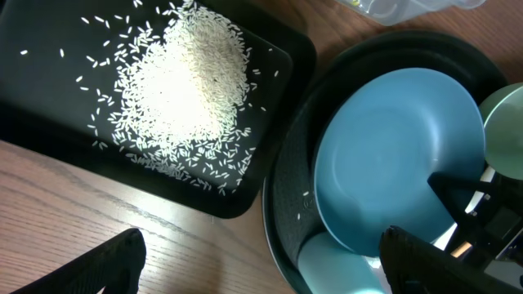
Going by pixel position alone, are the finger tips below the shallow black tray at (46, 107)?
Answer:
Yes.
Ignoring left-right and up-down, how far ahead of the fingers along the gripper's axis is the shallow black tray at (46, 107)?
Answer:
The shallow black tray at (46, 107) is 15.6 centimeters ahead.
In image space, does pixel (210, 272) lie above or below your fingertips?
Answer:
In the photo, pixel (210, 272) is below the fingertips.
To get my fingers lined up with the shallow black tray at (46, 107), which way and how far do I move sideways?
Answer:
Something like 19.5 centimeters left.
